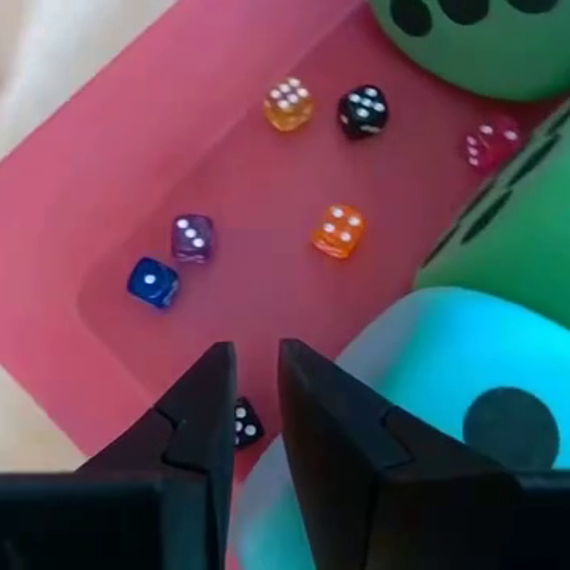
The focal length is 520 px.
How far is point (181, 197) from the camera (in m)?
0.178
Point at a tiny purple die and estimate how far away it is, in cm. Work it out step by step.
Position in the image: (192, 224)
Edges: (192, 214), (192, 260)
Size in pixels = 260 - 214 = 46 px
Physical size ≈ 1.5 cm
Distance = focal length · physical size / size in pixels = 520 · 1.5 / 46 = 17.0 cm
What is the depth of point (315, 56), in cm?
18.6
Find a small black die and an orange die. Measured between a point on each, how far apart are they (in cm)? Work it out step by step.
Small black die: pixel (364, 113), depth ≈ 17.6 cm
Orange die: pixel (339, 231), depth ≈ 17.3 cm
Offset across the image ≈ 4.2 cm
Depth offset = 17.6 - 17.3 = 0.3 cm
Distance = √(offset across the image² + depth offset²) = √(4.2² + 0.3²) = 4.2 cm
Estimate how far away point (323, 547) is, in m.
0.079
